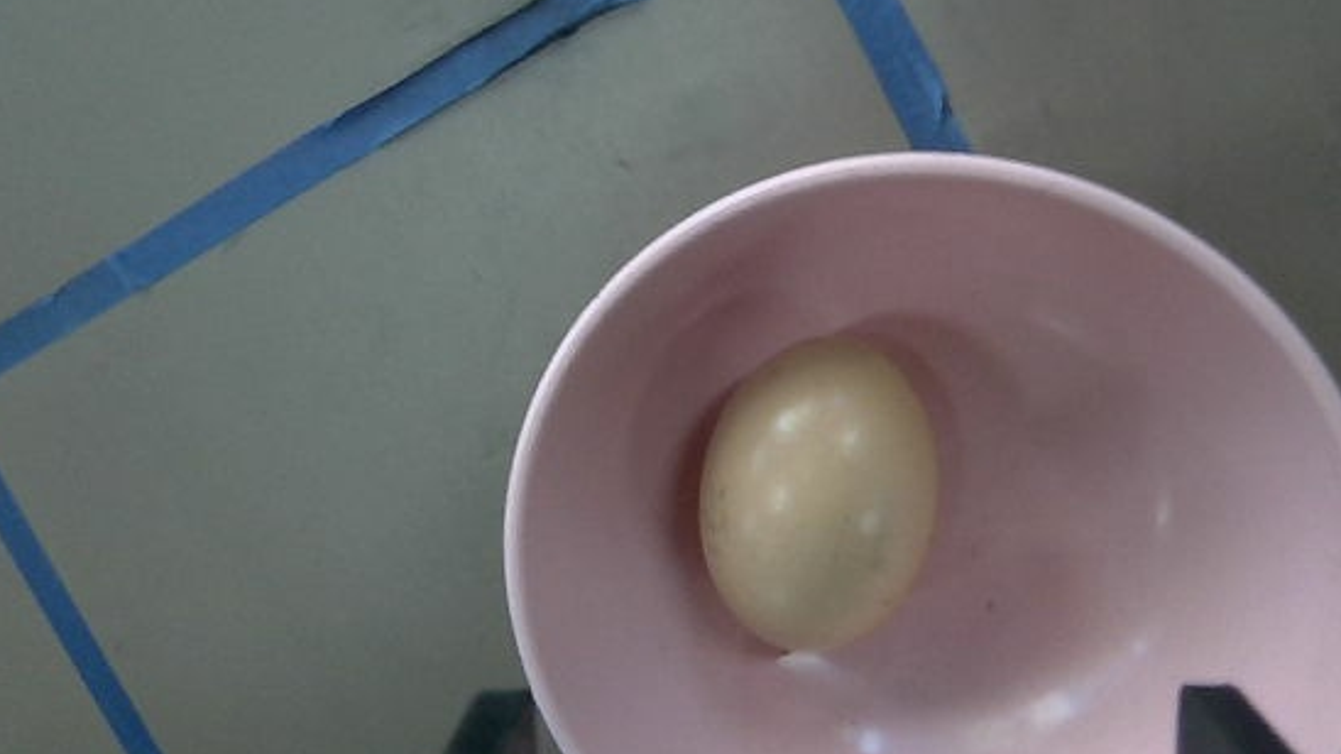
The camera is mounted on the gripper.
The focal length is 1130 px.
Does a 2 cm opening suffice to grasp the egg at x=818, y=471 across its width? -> no
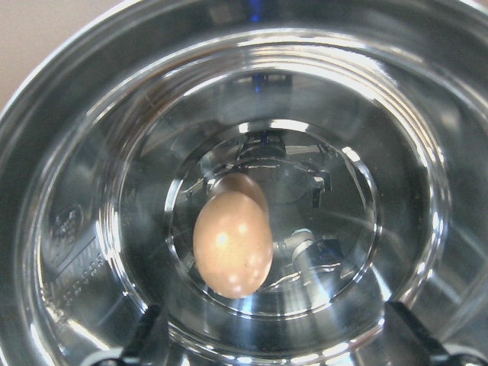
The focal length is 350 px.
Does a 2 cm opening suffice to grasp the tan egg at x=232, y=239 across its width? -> no
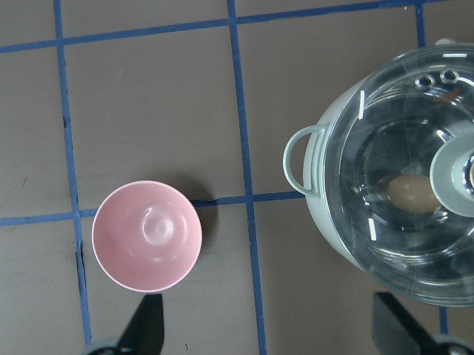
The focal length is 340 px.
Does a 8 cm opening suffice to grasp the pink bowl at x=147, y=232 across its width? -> no
